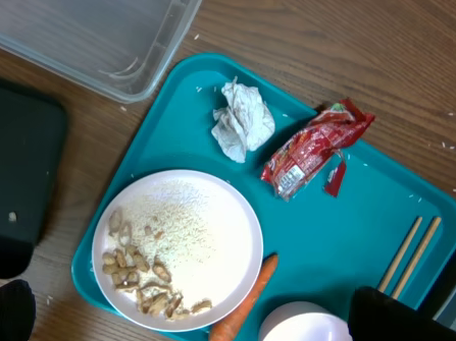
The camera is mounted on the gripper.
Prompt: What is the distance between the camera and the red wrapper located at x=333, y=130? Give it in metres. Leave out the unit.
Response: 0.353

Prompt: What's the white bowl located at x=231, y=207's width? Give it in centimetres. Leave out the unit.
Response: 18.6

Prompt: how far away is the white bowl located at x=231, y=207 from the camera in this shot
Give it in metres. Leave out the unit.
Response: 0.367

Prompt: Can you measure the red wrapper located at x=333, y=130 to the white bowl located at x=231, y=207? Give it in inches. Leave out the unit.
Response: 5.4

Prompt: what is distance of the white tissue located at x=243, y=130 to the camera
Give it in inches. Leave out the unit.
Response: 12.9

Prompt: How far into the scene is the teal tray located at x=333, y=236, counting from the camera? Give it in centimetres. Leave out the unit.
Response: 40.1

